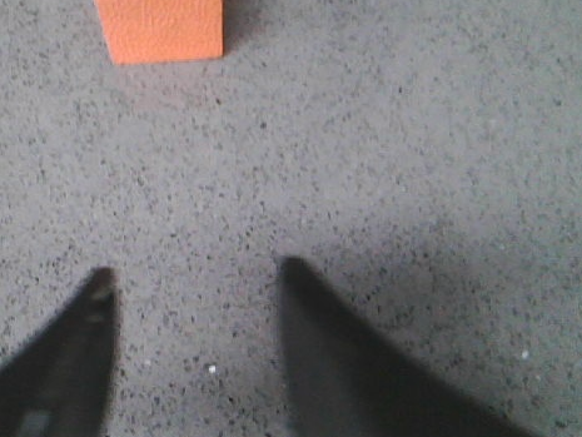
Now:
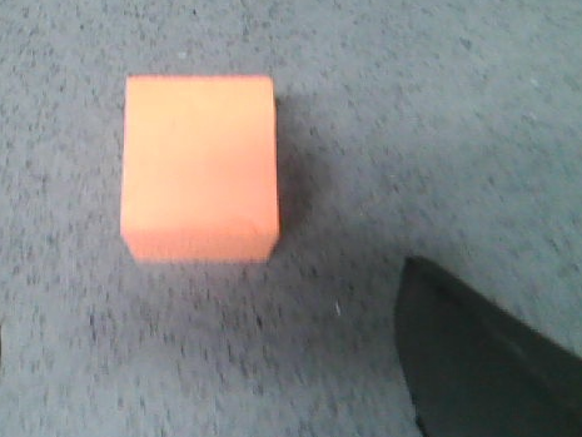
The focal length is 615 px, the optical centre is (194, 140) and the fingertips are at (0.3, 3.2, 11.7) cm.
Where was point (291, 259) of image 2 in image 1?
[244, 57]
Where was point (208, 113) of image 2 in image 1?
out of view
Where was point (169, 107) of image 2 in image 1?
out of view
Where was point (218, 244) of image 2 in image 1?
[176, 23]
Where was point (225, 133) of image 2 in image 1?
out of view
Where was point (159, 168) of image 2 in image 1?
out of view
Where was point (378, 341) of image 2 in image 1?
[318, 108]
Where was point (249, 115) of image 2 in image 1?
out of view
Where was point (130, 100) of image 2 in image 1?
out of view
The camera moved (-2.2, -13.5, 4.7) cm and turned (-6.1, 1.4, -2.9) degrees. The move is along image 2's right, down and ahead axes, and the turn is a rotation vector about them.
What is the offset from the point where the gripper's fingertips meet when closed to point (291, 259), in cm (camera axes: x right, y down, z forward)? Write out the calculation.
Match in image 1: (244, 57)
Lens distortion: small
With the camera's turn undone = (244, 57) rotated by (6.1, -1.4, 2.9) degrees = (236, -8)
Parallax in y = -8 - 259 = -267 px
Pixels from centre = -8 - 140 = -148 px
Depth = (focal length · move down - pixels from centre · move ahead) / parallax = (615 · (-13.5) - (-148) · 4.7) / (-267) = (-8302.5 - (-695.6)) / (-267) = -7606.9 / (-267) = 28.5 cm
Right of the camera = (x - centre x) · depth / focal length = (291 - 194) · 28.5 / 615 = 4.5 cm
Down from the camera = (y - centre y) · depth / focal length = (259 - 140) · 28.5 / 615 = 5.5 cm
From the fingertips = (right, down, depth) - fingertips = (4.5, 5.5, 28.5) - (0.3, 3.2, 11.7) = (4.2, 2.3, 16.8) cm
If I closed now, would that point be between the fingertips? no
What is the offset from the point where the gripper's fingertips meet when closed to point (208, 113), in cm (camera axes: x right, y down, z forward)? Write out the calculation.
Match in image 1: out of view, so can't triangulate
Depth by eye ≈ 24.3 cm
Right of the camera = (x - centre x) · depth / focal length = (208 - 194) · 24.3 / 615 = 0.6 cm
Down from the camera = (y - centre y) · depth / focal length = (113 - 140) · 24.3 / 615 = -1.1 cm
From the fingertips = (right, down, depth) - fingertips = (0.6, -1.1, 24.3) - (0.3, 3.2, 11.7) = (0.3, -4.3, 12.6) cm
If I closed now, would that point be between the fingertips? no
